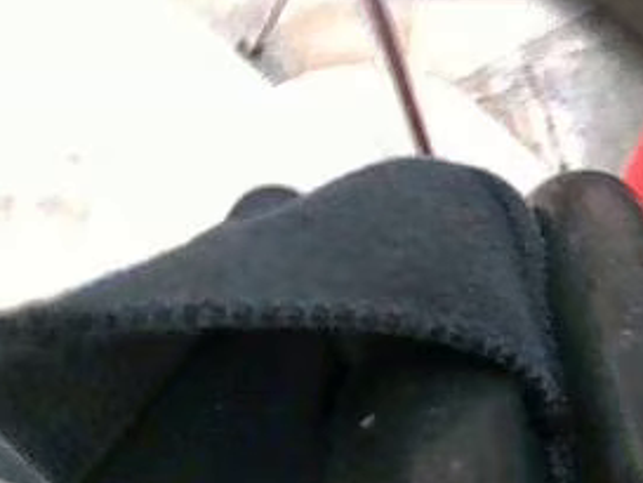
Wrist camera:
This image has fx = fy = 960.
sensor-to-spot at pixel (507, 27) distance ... 1.3 m
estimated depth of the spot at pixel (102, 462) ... 0.1 m
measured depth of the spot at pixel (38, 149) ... 1.2 m
